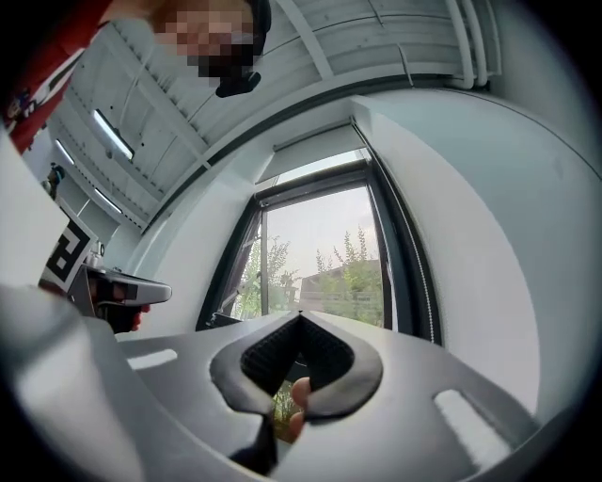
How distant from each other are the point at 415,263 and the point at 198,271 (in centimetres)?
72.9

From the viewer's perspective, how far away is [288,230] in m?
0.84

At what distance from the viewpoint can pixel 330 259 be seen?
27.69 inches

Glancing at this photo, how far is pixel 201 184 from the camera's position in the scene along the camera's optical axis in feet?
4.76

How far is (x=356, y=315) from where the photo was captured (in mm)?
595

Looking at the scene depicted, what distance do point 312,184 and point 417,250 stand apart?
590 mm

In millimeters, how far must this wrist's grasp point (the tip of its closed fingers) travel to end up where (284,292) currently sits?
716

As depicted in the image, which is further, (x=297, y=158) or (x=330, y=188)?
(x=297, y=158)

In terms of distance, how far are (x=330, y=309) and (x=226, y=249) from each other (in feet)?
1.95

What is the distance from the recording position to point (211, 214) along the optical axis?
596mm

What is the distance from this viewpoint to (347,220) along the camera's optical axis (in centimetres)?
70.4

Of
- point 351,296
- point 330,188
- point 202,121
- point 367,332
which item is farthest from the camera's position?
point 202,121

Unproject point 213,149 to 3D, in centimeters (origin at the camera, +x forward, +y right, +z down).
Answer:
(136.0, -101.4, -107.9)

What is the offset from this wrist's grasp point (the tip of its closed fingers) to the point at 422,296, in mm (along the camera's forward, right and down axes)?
(127, 263, 62)

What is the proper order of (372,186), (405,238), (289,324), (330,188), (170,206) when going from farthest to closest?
(170,206), (330,188), (372,186), (405,238), (289,324)

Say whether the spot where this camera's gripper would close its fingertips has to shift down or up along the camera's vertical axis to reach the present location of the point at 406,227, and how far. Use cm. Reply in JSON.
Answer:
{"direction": "up", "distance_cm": 8.9}

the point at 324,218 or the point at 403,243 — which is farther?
the point at 324,218

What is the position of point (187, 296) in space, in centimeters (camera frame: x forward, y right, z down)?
(44.9, -43.6, 21.4)

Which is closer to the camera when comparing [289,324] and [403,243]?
[289,324]

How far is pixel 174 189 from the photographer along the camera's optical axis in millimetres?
1938

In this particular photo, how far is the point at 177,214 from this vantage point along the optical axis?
3.859 ft

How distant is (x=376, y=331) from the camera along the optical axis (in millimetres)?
68

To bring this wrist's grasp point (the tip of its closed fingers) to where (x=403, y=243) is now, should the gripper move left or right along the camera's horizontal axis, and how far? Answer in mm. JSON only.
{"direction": "right", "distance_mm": 284}

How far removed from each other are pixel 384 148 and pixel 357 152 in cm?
29.6

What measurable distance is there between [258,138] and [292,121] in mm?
328

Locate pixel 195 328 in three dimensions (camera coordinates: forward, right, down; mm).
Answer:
(444, -422, 351)

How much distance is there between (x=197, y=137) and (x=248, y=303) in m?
2.04
